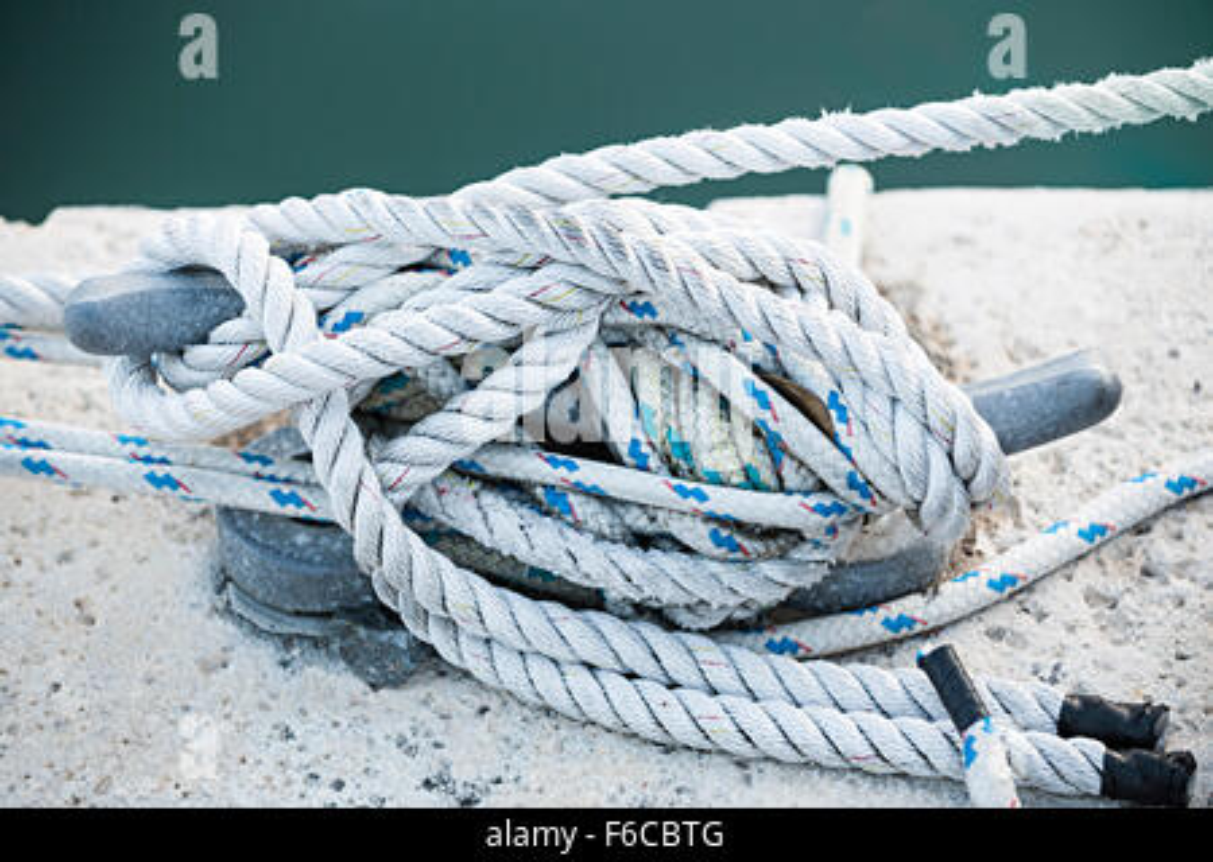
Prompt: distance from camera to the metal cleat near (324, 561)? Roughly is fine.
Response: 75 centimetres.

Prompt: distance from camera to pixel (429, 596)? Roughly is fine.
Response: 71 centimetres.

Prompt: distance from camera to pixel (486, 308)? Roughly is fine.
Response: 70 centimetres.

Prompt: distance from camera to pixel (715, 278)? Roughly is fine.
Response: 69 centimetres.

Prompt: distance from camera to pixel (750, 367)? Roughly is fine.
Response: 72 centimetres.

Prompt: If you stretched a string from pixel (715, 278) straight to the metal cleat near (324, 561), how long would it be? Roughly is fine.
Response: 19 centimetres.

